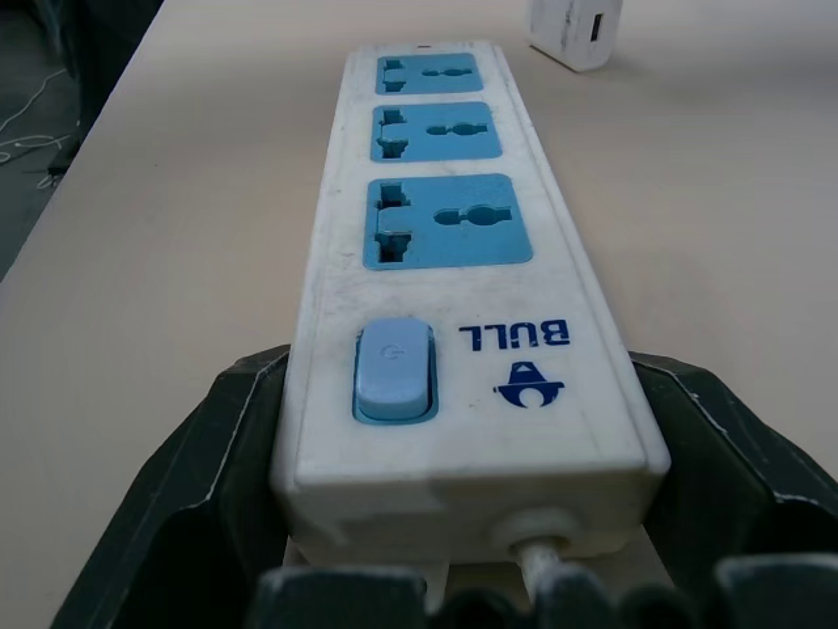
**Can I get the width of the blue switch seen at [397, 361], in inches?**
0.4

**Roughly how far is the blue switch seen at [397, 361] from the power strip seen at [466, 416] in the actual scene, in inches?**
0.5

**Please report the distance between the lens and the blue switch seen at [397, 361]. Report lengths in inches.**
3.0

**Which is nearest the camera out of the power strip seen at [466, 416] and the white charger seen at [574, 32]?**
power strip

